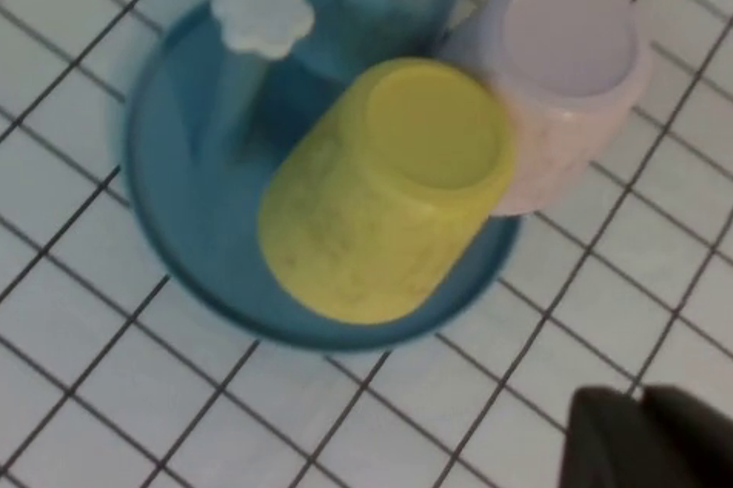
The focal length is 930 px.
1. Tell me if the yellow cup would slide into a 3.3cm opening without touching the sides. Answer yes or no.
no
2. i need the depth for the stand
42.3cm
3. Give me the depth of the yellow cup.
28.1cm
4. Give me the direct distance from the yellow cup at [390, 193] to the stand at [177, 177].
16.2cm
